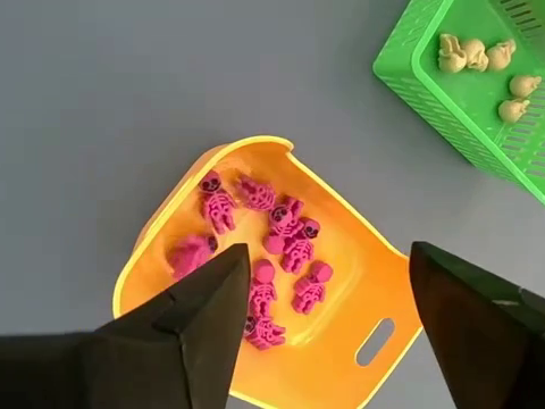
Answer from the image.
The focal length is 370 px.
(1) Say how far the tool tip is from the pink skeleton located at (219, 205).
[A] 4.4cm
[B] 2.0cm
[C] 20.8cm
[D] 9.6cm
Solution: D
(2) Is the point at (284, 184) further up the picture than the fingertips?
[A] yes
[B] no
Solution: A
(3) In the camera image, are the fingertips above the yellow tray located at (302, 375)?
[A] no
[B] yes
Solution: B
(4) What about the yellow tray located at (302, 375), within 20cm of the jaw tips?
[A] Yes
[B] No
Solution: A
